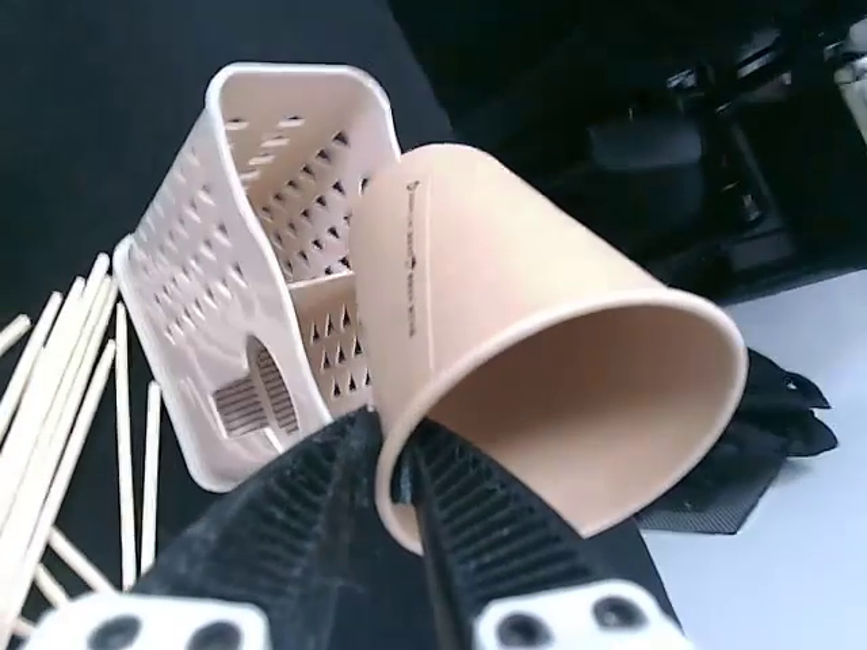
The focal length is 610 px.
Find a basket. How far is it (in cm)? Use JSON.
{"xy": [233, 270], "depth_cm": 22.7}
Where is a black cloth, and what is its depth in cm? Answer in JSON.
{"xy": [103, 77], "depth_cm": 32.4}
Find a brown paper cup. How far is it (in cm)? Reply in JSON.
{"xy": [516, 332], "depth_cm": 10.7}
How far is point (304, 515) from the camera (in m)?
0.097
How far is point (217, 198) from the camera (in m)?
0.220
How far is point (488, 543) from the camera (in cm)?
9.3
